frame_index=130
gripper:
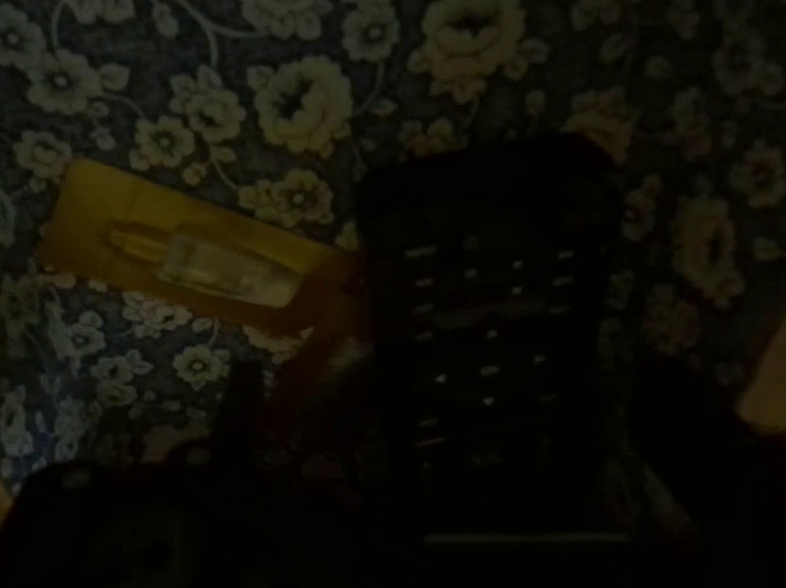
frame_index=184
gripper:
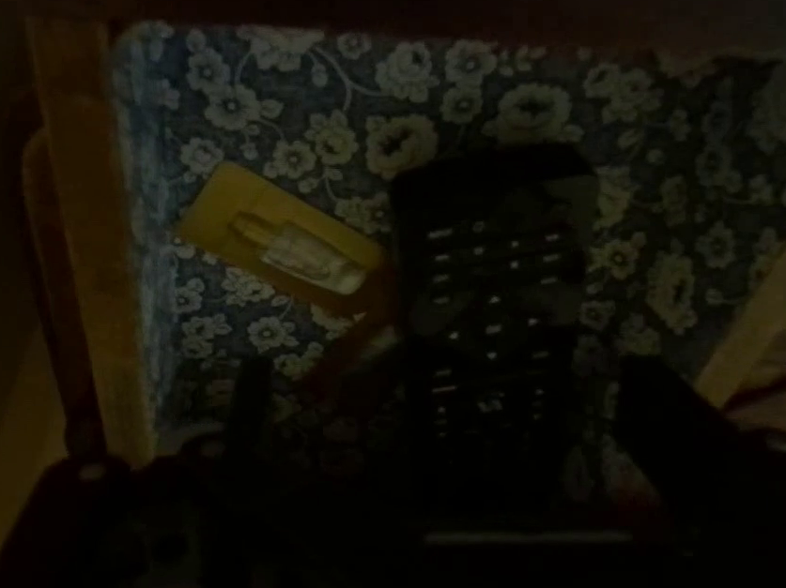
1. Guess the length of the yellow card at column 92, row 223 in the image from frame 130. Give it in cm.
7
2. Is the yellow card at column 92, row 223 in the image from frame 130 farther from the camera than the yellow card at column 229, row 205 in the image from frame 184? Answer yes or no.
No.
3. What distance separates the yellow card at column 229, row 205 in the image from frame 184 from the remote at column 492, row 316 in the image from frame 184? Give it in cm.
8
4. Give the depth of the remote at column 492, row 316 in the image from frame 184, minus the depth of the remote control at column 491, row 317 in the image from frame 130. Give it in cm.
4
